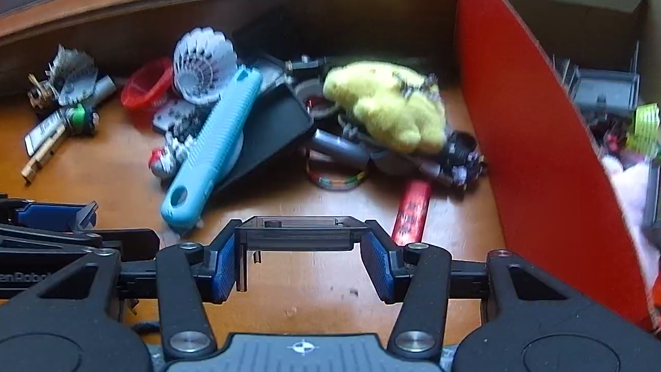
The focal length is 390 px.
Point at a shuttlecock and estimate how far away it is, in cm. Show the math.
Position in the image: (203, 67)
Edge pixels: (180, 96), (223, 33)
Size in the image = √((223 - 180)² + (96 - 33)²) = 76 px
True size ≈ 6.9 cm
Depth = focal length × true size / size in the image = 390 × 6.9 / 76 = 35.4 cm
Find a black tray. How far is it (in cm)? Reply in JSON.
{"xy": [272, 129], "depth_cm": 29.9}
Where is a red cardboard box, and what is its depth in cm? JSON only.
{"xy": [543, 139], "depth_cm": 18.2}
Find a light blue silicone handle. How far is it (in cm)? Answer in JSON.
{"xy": [213, 147], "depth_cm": 28.6}
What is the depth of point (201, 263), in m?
0.097
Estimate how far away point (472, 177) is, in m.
0.259
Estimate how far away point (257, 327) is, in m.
0.214
